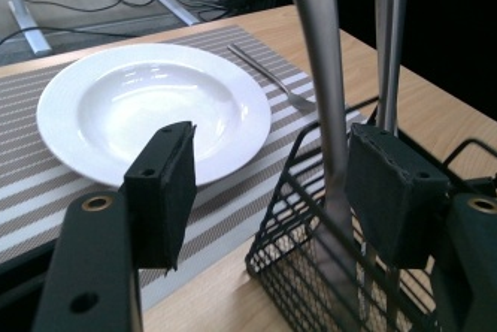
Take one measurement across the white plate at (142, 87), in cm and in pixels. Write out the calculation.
True size ≈ 20.4 cm
Edges: (37, 116), (269, 112)
Size in pixels = √((269 - 37)² + (116 - 112)²) = 232 px
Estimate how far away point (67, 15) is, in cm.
170.3
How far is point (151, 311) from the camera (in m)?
0.215
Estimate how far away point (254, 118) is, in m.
0.318
